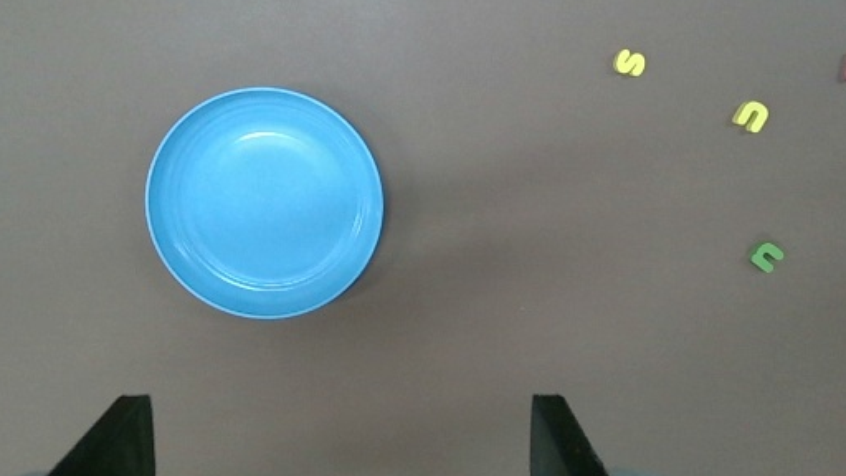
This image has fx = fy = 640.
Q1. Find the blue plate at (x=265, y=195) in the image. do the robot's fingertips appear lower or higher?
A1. Lower.

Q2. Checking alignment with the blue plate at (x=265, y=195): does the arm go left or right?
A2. Left.

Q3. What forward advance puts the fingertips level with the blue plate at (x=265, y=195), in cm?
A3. 38.8 centimetres.

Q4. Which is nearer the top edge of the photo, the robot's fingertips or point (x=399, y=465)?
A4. The robot's fingertips.

